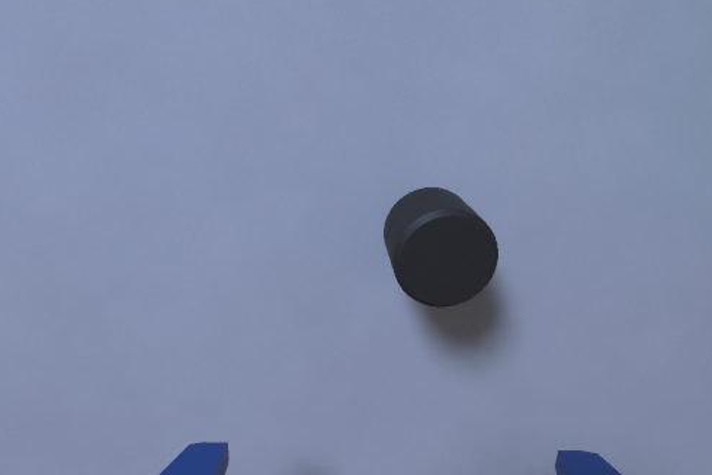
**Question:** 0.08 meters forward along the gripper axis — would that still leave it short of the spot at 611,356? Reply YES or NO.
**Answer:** NO.

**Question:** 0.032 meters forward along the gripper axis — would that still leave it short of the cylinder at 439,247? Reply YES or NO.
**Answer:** NO.

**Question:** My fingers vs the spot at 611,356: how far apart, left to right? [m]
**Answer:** It comes to 0.068 meters to the right.

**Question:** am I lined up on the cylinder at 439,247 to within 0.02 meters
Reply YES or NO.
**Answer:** NO.

